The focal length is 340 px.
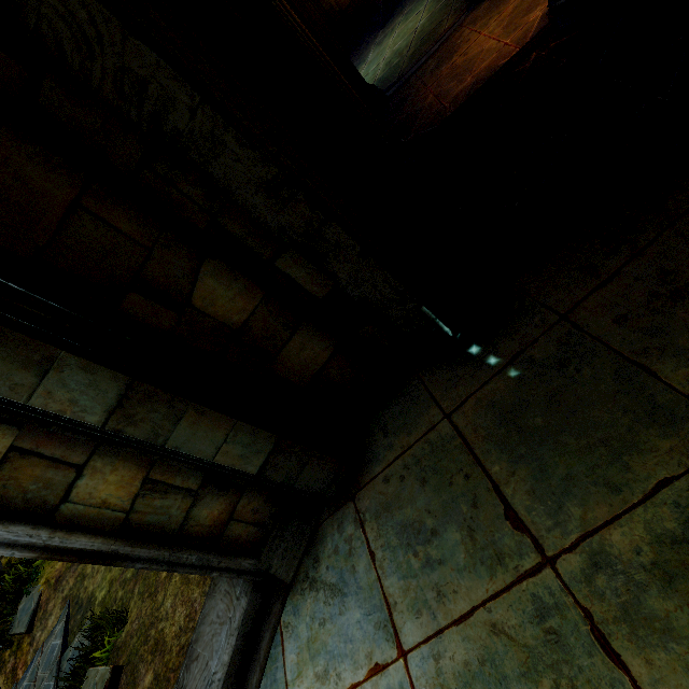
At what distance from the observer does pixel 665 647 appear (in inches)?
58.6

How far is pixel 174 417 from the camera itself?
2.22m

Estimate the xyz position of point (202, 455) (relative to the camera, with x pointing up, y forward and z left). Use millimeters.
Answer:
(-768, 2373, 975)

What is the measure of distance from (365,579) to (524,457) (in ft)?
4.94

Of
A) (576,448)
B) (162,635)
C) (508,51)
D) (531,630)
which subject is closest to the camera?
(531,630)

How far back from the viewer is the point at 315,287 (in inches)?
105

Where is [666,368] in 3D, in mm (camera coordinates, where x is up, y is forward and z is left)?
(-137, 1941, -1817)

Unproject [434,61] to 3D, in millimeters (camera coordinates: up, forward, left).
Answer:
(5668, 6910, -1803)

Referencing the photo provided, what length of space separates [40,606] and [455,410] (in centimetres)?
927

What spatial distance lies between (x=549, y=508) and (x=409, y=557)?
102 cm

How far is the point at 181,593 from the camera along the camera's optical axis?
4547 millimetres

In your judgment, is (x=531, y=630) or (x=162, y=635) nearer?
(x=531, y=630)

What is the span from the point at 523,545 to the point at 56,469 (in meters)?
2.94

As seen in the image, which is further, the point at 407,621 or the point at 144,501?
the point at 144,501

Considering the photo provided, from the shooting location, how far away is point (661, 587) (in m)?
1.58

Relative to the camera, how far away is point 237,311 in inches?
103

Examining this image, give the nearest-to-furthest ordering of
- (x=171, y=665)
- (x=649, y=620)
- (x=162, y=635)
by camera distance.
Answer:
1. (x=649, y=620)
2. (x=171, y=665)
3. (x=162, y=635)

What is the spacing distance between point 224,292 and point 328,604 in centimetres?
256

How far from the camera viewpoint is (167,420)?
7.21ft

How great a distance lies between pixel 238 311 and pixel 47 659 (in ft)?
25.4

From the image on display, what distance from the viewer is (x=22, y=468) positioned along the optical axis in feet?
6.98

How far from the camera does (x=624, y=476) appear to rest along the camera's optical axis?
1850mm

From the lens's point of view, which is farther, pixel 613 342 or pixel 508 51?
pixel 508 51
